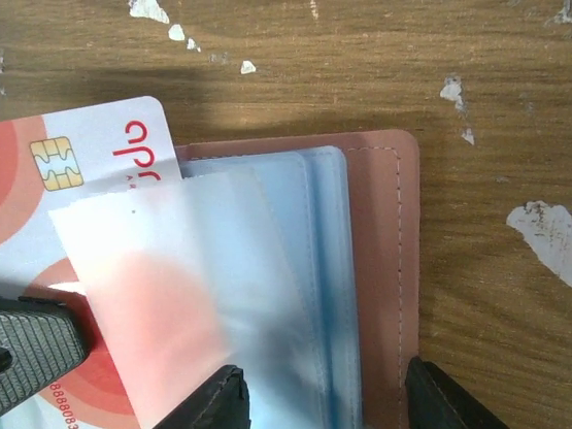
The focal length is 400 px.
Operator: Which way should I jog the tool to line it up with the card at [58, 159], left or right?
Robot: Left, I think.
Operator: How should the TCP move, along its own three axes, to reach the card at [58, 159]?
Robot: Go 6.0 cm left, 5.0 cm up and 1.7 cm forward.
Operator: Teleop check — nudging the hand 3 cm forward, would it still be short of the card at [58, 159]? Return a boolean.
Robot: False
